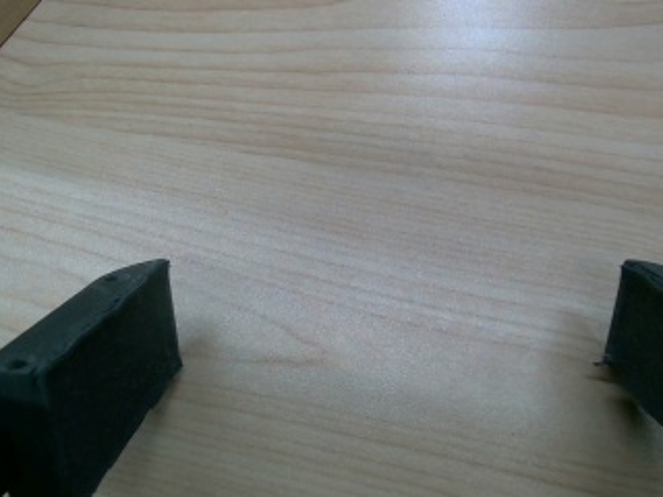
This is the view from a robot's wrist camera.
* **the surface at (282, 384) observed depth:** 0.096 metres
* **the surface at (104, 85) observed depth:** 0.137 metres
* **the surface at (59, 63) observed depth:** 0.142 metres
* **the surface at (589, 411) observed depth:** 0.090 metres
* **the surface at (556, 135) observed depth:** 0.122 metres
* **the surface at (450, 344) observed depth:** 0.098 metres
